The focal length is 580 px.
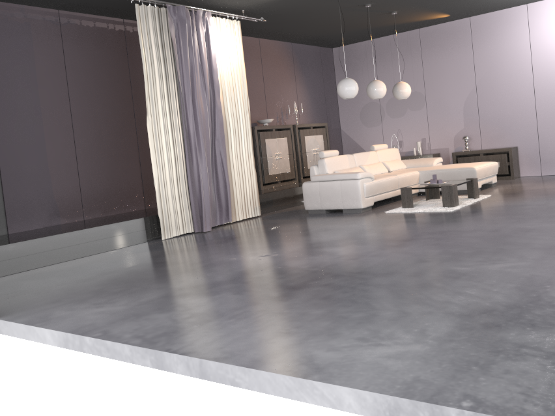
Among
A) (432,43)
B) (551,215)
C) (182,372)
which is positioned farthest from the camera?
(432,43)

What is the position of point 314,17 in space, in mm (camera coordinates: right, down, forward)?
(591, -3065, 9113)

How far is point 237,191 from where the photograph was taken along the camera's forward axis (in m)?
8.08

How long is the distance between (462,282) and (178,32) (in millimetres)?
4993

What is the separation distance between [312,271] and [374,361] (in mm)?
1894

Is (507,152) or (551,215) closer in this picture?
(551,215)

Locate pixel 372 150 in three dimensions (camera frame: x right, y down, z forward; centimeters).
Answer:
(156, -94, 945)

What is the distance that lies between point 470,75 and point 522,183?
2570 millimetres

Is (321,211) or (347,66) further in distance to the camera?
(347,66)

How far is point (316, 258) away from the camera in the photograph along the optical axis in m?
4.83

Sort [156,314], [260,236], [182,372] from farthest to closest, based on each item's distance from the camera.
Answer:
1. [260,236]
2. [156,314]
3. [182,372]

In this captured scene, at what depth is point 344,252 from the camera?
4.98 metres

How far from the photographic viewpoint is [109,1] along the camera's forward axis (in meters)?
7.09

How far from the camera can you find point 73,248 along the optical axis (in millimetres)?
6248

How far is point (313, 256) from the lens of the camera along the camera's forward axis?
4962 mm

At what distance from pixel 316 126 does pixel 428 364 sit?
8.96 m

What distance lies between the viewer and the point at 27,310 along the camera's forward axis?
4.09 metres

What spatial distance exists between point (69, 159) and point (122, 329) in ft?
14.8

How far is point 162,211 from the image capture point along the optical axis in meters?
7.04

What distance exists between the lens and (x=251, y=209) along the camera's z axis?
8.27 meters

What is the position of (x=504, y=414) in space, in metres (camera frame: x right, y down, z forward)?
(0.74, 0.67, 1.90)

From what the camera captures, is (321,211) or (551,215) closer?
(551,215)

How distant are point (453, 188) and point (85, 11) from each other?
17.1 feet
